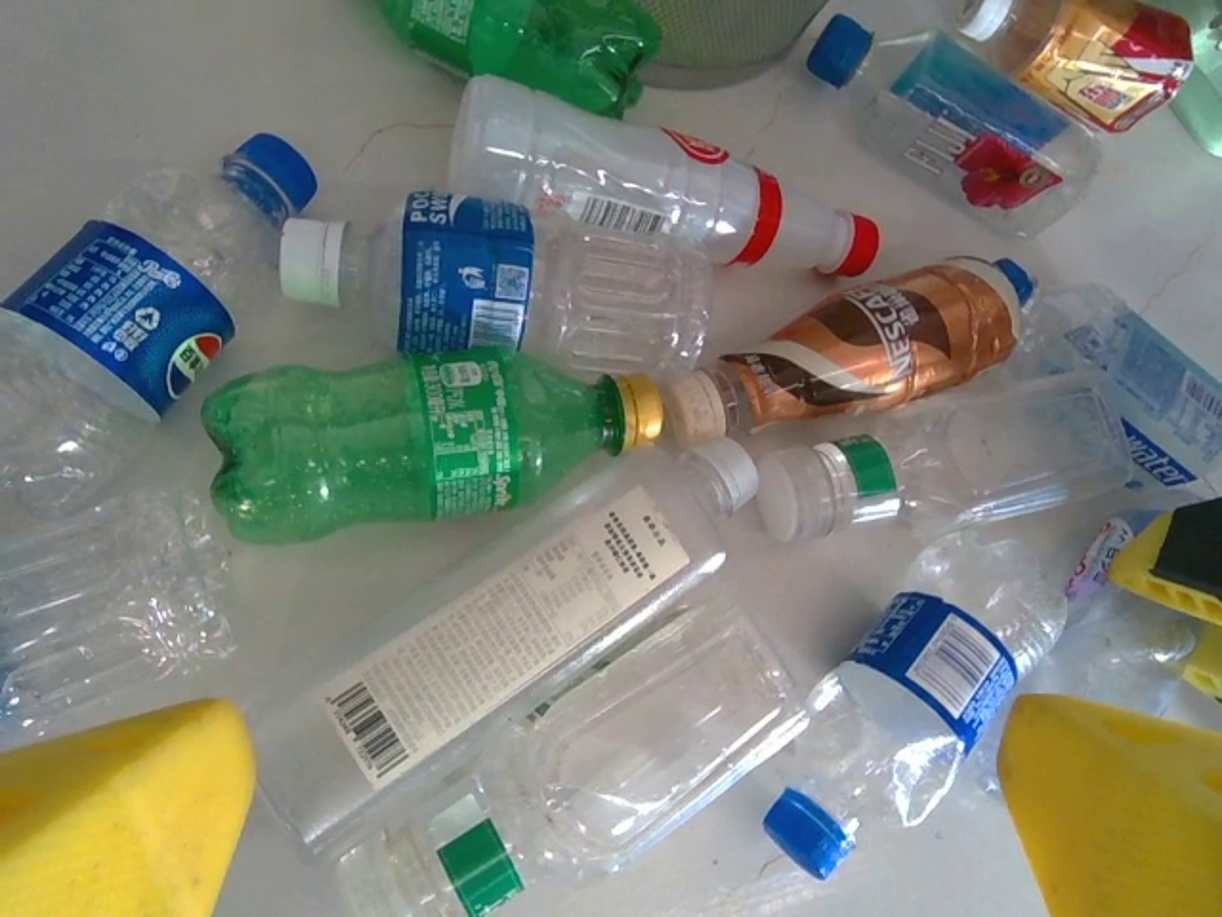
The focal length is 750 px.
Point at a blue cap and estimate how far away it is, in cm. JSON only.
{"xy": [799, 822], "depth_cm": 28.0}
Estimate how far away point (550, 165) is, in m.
0.295
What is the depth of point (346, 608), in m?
0.282
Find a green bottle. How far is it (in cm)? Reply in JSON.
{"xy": [472, 430], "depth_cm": 25.2}
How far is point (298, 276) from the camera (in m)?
0.271
